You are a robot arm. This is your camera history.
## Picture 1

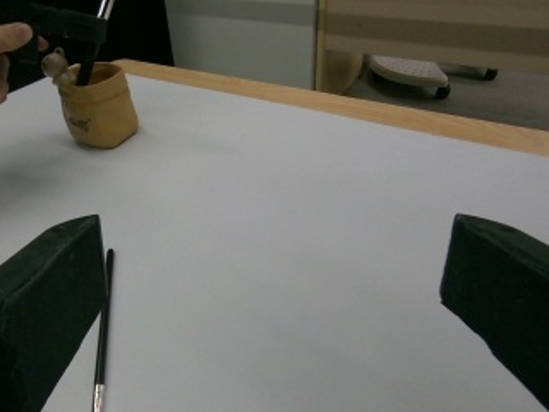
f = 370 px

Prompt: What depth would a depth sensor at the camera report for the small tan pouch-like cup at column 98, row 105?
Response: approximately 38 centimetres

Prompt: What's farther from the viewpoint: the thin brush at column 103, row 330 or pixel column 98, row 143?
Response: pixel column 98, row 143

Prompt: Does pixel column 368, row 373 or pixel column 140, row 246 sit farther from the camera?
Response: pixel column 140, row 246

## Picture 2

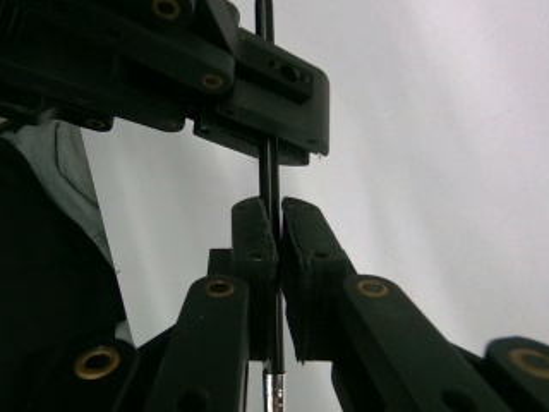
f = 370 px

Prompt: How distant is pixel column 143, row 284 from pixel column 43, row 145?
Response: approximately 18 centimetres

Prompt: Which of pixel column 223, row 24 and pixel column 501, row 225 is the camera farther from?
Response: pixel column 501, row 225

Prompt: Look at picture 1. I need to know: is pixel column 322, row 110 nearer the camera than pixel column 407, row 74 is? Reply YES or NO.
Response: YES

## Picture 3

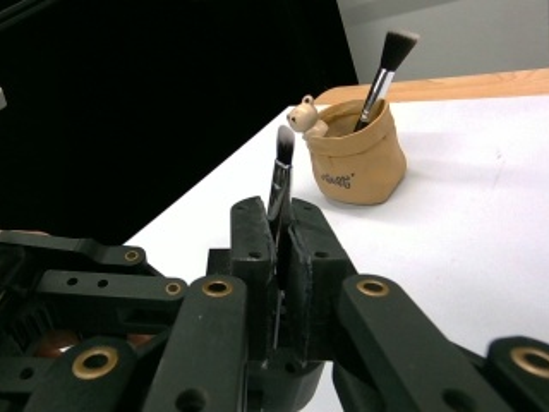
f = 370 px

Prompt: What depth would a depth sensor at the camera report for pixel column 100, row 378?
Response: approximately 5 centimetres

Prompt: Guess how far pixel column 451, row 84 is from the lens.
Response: approximately 51 centimetres

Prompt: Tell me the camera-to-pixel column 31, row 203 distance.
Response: approximately 99 centimetres

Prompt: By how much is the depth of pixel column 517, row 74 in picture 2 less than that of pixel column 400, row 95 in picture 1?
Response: 169 centimetres

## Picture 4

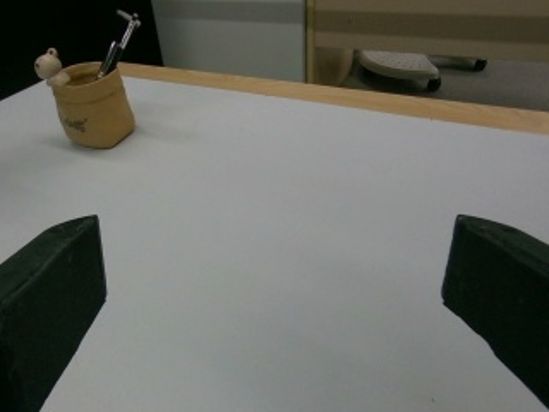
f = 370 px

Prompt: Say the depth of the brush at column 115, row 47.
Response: approximately 39 centimetres

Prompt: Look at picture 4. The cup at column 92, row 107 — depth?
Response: approximately 38 centimetres

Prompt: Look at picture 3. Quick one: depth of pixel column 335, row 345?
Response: approximately 8 centimetres

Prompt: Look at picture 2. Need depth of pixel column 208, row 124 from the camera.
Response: approximately 10 centimetres

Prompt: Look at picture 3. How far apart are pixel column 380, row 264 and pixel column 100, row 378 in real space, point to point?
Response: approximately 26 centimetres

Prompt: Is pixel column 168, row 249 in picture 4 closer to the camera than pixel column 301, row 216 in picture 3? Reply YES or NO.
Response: NO

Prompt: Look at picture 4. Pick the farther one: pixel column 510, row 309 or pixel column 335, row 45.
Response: pixel column 335, row 45

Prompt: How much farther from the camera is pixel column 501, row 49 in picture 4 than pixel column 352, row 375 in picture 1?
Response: 106 centimetres

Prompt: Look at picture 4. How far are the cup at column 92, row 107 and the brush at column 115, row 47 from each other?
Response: approximately 7 centimetres

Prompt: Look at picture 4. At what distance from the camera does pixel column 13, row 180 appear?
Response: approximately 37 centimetres

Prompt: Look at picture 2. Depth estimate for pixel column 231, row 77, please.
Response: approximately 8 centimetres

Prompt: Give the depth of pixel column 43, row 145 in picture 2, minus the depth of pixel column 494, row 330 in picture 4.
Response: 21 centimetres

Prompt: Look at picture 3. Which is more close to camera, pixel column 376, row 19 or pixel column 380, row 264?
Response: pixel column 380, row 264

